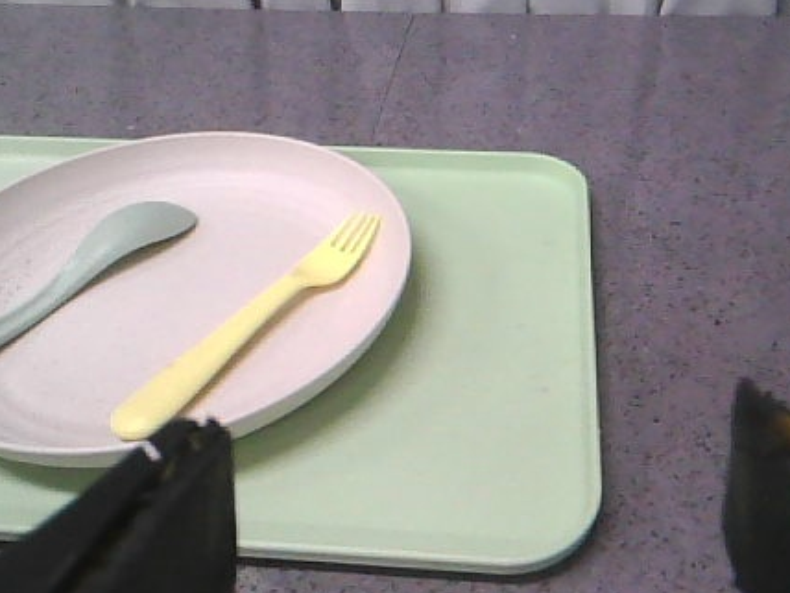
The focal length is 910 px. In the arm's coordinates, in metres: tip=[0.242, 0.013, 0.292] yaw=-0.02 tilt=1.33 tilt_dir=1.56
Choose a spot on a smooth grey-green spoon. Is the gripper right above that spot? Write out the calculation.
Smooth grey-green spoon: pixel (139, 226)
Going straight down, the gripper lands: below the picture
Gap right in the picture ≈ -0.170 m
Gap up in the picture ≈ 0.299 m
Picture right, in the arm's axes = (cos(yaw), sin(yaw)) = (cos(-0.02), sin(-0.02)) = (1.000, -0.020)
Picture up, in the arm's axes = (-sin(yaw), cos(yaw)) = (0.020, 1.000)
Move = gap right × picture right + gap up × picture up = -0.170 × (1.000, -0.020) + 0.299 × (0.020, 1.000) = (-0.164, 0.302) m
Target = tip + move = (0.242, 0.013) + (-0.164, 0.302) = (0.078, 0.315) m
Distance to move = √((-0.164)² + 0.302²) = 0.344 m
Lined up (within 0.02 m)? 0.344 ≥ 0.02, so no
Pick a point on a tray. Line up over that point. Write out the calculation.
Tray: pixel (451, 453)
Going straight down, the gripper lands: below the picture
Gap right in the picture ≈ -0.016 m
Gap up in the picture ≈ 0.166 m
Picture right, in the arm's axes = (cos(yaw), sin(yaw)) = (cos(-0.02), sin(-0.02)) = (1.000, -0.020)
Picture up, in the arm's axes = (-sin(yaw), cos(yaw)) = (0.020, 1.000)
Move = gap right × picture right + gap up × picture up = -0.016 × (1.000, -0.020) + 0.166 × (0.020, 1.000) = (-0.013, 0.166) m
Target = tip + move = (0.242, 0.013) + (-0.013, 0.166) = (0.229, 0.179) m
Distance to move = √((-0.013)² + 0.166²) = 0.167 m
Lined up before moving (within 0.02 m)? 0.167 ≥ 0.02, so no
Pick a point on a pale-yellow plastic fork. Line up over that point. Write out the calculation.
Pale-yellow plastic fork: pixel (333, 259)
Going straight down, the gripper lands: below the picture
Gap right in the picture ≈ -0.074 m
Gap up in the picture ≈ 0.279 m
Picture right, in the arm's axes = (cos(yaw), sin(yaw)) = (cos(-0.02), sin(-0.02)) = (1.000, -0.020)
Picture up, in the arm's axes = (-sin(yaw), cos(yaw)) = (0.020, 1.000)
Move = gap right × picture right + gap up × picture up = -0.074 × (1.000, -0.020) + 0.279 × (0.020, 1.000) = (-0.068, 0.280) m
Target = tip + move = (0.242, 0.013) + (-0.068, 0.280) = (0.174, 0.293) m
Distance to move = √((-0.068)² + 0.280²) = 0.288 m
Lined up before moving (within 0.02 m)? 0.288 ≥ 0.02, so no
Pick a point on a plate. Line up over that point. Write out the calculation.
Plate: pixel (266, 194)
Going straight down, the gripper lands: below the picture
Gap right in the picture ≈ -0.116 m
Gap up in the picture ≈ 0.340 m
Picture right, in the arm's axes = (cos(yaw), sin(yaw)) = (cos(-0.02), sin(-0.02)) = (1.000, -0.020)
Picture up, in the arm's axes = (-sin(yaw), cos(yaw)) = (0.020, 1.000)
Move = gap right × picture right + gap up × picture up = -0.116 × (1.000, -0.020) + 0.340 × (0.020, 1.000) = (-0.109, 0.342) m
Target = tip + move = (0.242, 0.013) + (-0.109, 0.342) = (0.133, 0.355) m
Distance to move = √((-0.109)² + 0.342²) = 0.359 m
Lined up before moving (within 0.02 m)? 0.359 ≥ 0.02, so no
